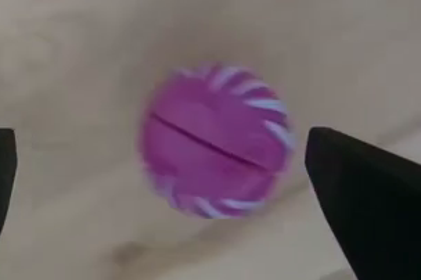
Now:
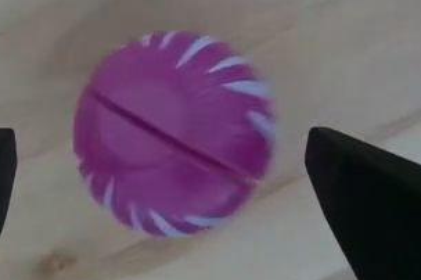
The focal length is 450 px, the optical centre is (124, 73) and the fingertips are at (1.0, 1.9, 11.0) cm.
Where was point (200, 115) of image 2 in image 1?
[228, 126]
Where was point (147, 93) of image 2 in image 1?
[189, 112]
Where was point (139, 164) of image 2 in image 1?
[187, 163]
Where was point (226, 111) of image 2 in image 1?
[248, 122]
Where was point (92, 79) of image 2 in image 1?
[149, 104]
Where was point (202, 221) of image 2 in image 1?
[238, 204]
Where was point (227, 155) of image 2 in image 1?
[250, 154]
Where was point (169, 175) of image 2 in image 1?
[210, 171]
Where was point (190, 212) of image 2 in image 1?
[228, 198]
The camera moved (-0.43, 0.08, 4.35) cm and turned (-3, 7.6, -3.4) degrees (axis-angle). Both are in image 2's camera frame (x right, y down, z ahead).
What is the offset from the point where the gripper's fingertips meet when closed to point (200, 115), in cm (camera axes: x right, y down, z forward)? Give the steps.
Match in image 1: (228, 126)
Lens distortion: small
Corrected for the turn = (228, 126) rotated by (3, -7.6, 3.4) degrees = (164, 106)
Shift in x = 164 − 200 = -36 px
Pixels from centre = 164 − 124 = 40 px
Depth = (focal length × move right − pixels from centre × move ahead) ÷ shift = (450 × (-0.43) − 40 × 4.35) ÷ (-36) = (-193.5 − 174) ÷ (-36) = -367.5 ÷ (-36) = 10.2 cm
Right of the camera = (x − centre x) × depth ÷ focal length = (200 − 124) × 10.2 ÷ 450 = 1.7 cm
Down from the camera = (y − centre y) × depth ÷ focal length = (115 − 73) × 10.2 ÷ 450 = 1.0 cm
Offset = (right, down, depth) − fingertips = (1.7, 1.0, 10.2) − (1.0, 1.9, 11.0) = (0.7, -0.9, -0.8) cm
Between the fingers? maybe
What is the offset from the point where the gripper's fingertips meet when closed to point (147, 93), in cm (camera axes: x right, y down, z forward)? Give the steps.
Match in image 1: (189, 112)
Lens distortion: small
Corrected for the turn = (189, 112) rotated by (3, -7.6, 3.4) degrees = (127, 90)
Shift in x = 127 − 147 = -20 px
Pixels from centre = 127 − 124 = 3 px
Depth = (focal length × move right − pixels from centre × move ahead) ÷ shift = (450 × (-0.43) − 3 × 4.35) ÷ (-20) = (-193.5 − 13.05) ÷ (-20) = -206.55 ÷ (-20) = 10.3 cm
Right of the camera = (x − centre x) × depth ÷ focal length = (147 − 124) × 10.3 ÷ 450 = 0.5 cm
Down from the camera = (y − centre y) × depth ÷ focal length = (93 − 73) × 10.3 ÷ 450 = 0.5 cm
Offset = (right, down, depth) − fingertips = (0.5, 0.5, 10.3) − (1.0, 1.9, 11.0) = (-0.5, -1.4, -0.7) cm
Between the fingers? maybe
